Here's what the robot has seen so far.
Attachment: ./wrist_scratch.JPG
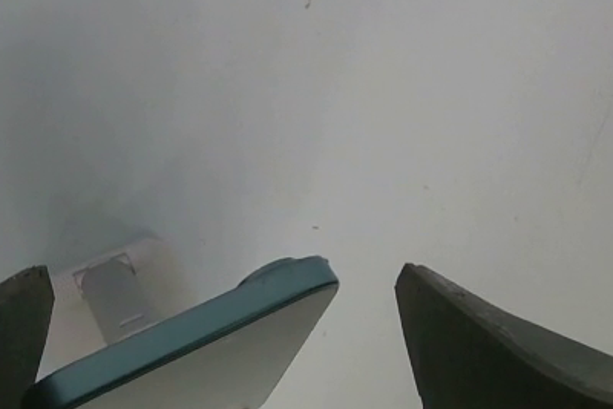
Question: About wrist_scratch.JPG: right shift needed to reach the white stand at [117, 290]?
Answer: no

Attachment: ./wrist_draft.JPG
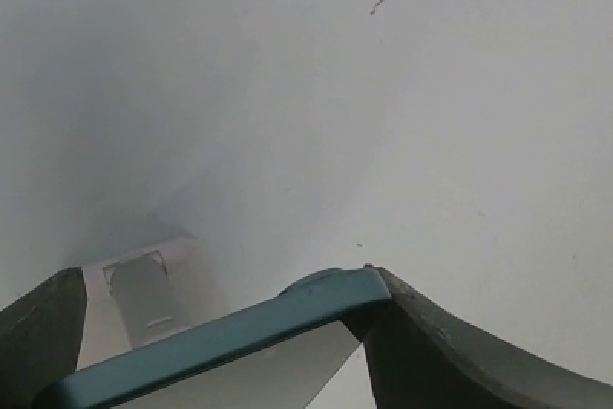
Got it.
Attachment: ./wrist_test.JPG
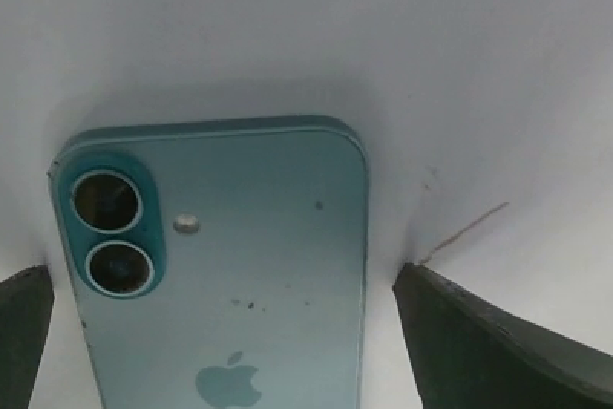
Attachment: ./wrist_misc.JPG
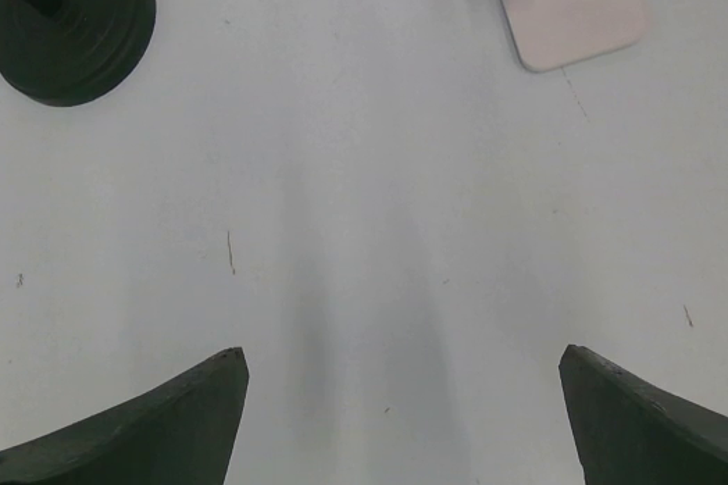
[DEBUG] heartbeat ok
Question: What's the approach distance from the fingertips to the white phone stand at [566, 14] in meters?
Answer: 0.210

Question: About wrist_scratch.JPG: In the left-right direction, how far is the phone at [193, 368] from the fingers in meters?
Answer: left: 0.006

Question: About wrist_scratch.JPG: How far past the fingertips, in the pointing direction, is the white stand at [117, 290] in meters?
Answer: 0.057

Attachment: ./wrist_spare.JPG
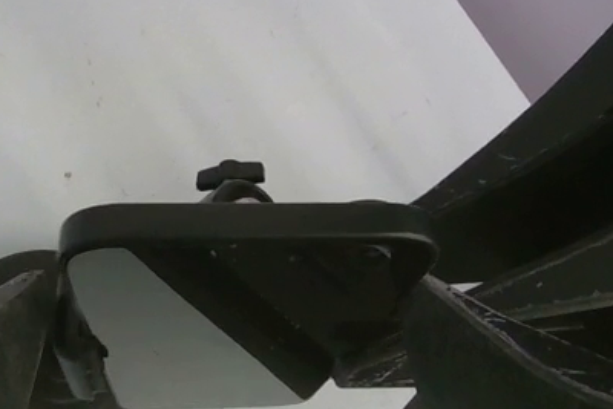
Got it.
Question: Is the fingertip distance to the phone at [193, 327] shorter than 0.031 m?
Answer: yes

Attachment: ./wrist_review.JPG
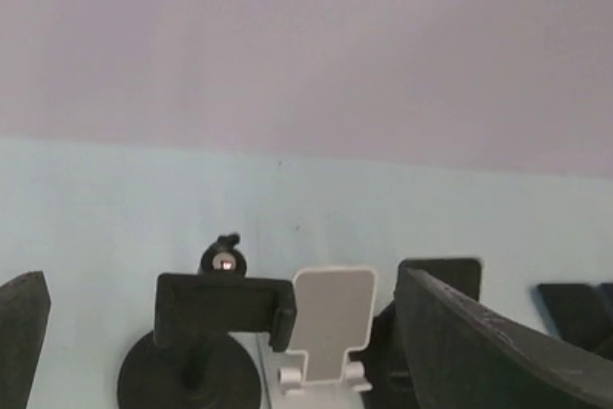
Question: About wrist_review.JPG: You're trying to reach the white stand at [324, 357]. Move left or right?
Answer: right

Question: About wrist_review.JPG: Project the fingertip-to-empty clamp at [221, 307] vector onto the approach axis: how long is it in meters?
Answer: 0.077

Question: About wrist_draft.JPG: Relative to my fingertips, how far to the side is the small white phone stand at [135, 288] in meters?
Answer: left: 0.037

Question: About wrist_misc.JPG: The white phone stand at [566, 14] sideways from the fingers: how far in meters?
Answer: right: 0.084

